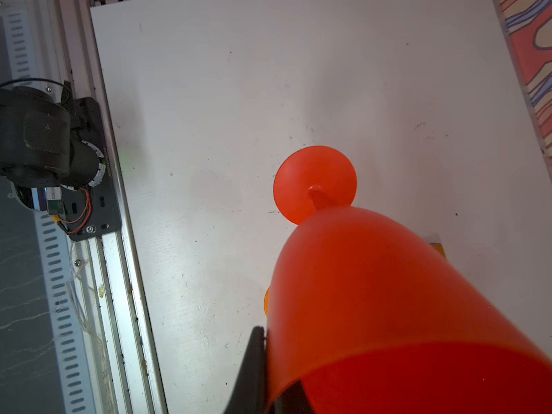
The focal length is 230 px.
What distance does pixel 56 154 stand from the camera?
231 millimetres

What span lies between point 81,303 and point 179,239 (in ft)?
0.529

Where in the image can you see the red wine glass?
(375, 287)

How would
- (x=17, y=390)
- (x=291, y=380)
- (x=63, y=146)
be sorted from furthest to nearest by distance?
(x=17, y=390) → (x=63, y=146) → (x=291, y=380)

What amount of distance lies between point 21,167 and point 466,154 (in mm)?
623

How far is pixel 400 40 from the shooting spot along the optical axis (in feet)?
1.389

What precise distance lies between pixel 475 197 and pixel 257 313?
415 mm

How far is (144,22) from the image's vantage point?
0.372 meters

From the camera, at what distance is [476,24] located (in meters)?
0.445

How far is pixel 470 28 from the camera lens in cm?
44.2

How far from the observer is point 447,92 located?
427mm

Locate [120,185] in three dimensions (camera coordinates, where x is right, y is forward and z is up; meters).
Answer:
(-0.243, 0.349, 0.031)

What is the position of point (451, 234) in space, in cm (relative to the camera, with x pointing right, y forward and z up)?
(29.5, 40.6, -4.3)

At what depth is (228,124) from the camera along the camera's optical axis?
1.232 ft

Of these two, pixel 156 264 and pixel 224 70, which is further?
pixel 224 70

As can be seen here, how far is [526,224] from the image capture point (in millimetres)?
424

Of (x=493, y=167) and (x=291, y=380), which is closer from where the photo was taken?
(x=291, y=380)

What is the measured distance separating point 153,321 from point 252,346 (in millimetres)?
334
